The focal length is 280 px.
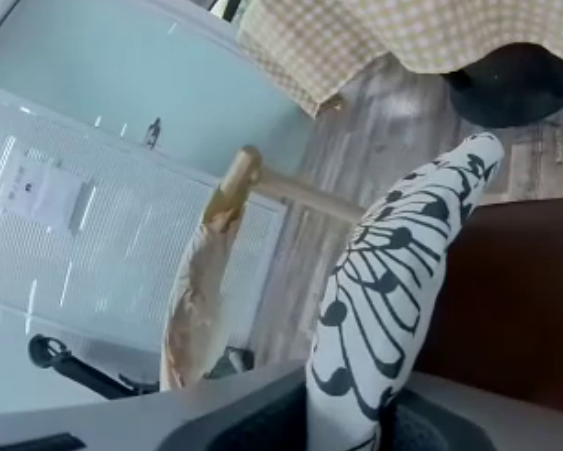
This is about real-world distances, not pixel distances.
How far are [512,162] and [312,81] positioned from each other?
0.60 metres

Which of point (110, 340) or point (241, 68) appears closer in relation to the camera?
point (110, 340)

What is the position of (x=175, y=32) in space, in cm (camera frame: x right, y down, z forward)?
(-77.1, -131.7, 168.5)

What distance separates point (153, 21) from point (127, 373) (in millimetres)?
2304

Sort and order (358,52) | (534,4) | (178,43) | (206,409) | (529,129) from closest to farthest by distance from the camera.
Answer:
(206,409)
(534,4)
(358,52)
(529,129)
(178,43)

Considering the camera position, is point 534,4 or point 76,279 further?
point 76,279

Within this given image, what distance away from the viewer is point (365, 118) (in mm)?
1417

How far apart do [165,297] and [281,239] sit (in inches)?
32.99

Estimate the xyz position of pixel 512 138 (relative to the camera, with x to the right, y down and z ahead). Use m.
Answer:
(0.646, -0.258, 0.605)

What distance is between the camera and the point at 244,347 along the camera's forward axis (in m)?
1.85

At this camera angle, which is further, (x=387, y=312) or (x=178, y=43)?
(x=178, y=43)

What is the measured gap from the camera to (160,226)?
1689mm

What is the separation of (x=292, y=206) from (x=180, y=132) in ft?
2.92

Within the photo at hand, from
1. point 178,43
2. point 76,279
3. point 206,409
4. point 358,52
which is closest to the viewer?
point 206,409

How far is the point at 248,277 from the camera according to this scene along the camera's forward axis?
188.1 centimetres

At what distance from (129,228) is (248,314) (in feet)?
3.09

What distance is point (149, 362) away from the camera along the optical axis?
1.65 metres

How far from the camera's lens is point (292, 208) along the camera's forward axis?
6.242 feet

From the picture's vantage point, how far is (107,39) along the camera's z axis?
1530 mm

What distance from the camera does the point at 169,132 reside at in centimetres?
174.5

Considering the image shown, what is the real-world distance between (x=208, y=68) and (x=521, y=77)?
1.84 meters

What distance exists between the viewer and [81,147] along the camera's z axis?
149.2cm

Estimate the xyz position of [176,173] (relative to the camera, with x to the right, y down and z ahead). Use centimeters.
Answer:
(-65.9, -32.5, 171.9)
